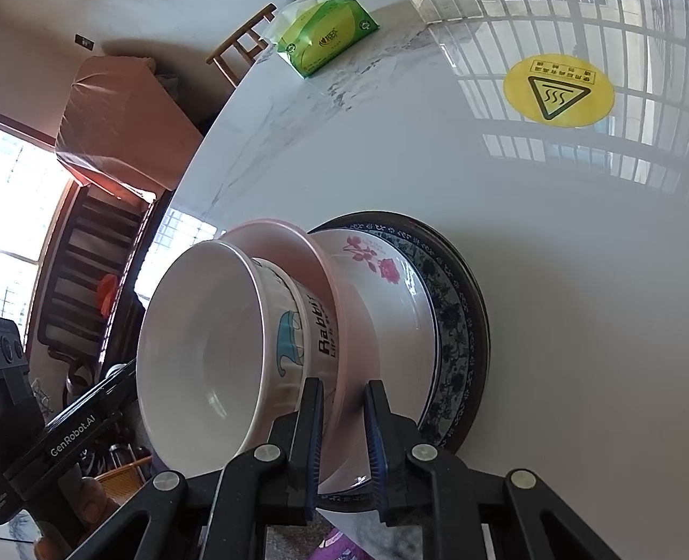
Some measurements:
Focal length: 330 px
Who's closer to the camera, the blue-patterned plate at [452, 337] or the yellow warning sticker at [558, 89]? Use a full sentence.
Checking the blue-patterned plate at [452, 337] against the yellow warning sticker at [558, 89], the one with less depth is the blue-patterned plate.
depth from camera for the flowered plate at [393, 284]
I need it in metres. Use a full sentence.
The z-distance from the camera to the flowered plate at [393, 284] is 0.201m.
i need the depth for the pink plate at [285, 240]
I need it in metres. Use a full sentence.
In camera coordinates, the pink plate at [285, 240] has a depth of 0.161m.
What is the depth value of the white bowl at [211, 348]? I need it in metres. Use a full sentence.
From the lens, the white bowl at [211, 348] is about 0.185m away.
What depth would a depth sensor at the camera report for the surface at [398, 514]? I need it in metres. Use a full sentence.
In this image, the depth of the surface at [398, 514] is roughly 0.063m.
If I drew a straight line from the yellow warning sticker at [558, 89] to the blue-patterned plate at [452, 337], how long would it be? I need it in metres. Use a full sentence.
The distance of the yellow warning sticker at [558, 89] from the blue-patterned plate at [452, 337] is about 0.226m.
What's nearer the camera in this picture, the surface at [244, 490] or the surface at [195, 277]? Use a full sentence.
In the depth comparison of the surface at [244, 490] and the surface at [195, 277], the closer one is the surface at [244, 490].
